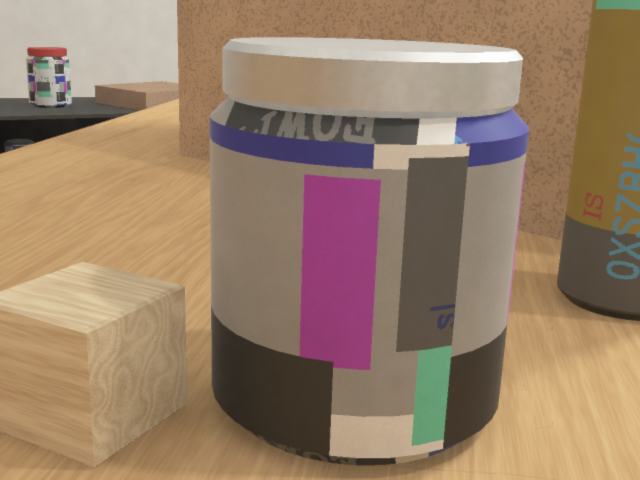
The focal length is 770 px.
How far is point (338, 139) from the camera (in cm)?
17.4
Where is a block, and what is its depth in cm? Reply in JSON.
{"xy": [90, 359], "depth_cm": 18.9}
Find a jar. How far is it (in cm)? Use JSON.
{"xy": [363, 242], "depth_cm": 17.9}
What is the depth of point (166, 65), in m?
3.482
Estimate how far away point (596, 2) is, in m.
0.294
